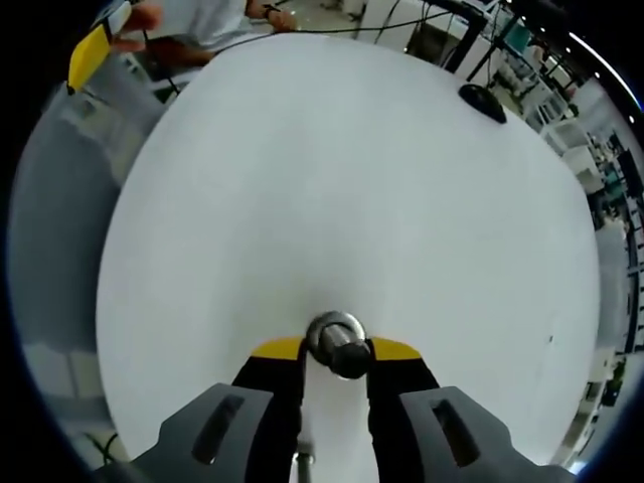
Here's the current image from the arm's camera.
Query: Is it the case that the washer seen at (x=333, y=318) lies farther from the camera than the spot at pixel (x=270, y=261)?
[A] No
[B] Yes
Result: A
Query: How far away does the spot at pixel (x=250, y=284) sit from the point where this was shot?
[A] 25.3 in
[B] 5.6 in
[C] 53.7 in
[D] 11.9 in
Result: B
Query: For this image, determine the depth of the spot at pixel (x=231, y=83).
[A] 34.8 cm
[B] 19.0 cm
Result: B
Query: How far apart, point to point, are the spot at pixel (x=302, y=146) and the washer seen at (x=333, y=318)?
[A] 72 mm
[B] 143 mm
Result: B
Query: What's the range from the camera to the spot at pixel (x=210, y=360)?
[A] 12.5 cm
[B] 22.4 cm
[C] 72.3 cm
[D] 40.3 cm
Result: A
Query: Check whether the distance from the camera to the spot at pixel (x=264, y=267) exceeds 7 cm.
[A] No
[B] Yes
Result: B
